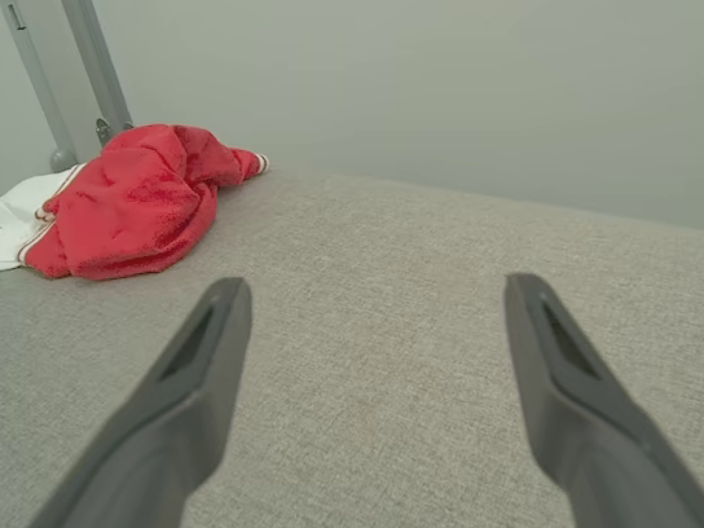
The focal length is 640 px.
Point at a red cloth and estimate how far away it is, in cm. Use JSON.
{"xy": [132, 209], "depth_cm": 39.9}
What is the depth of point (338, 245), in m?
0.409
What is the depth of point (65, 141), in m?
1.004
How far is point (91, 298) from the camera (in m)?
0.394
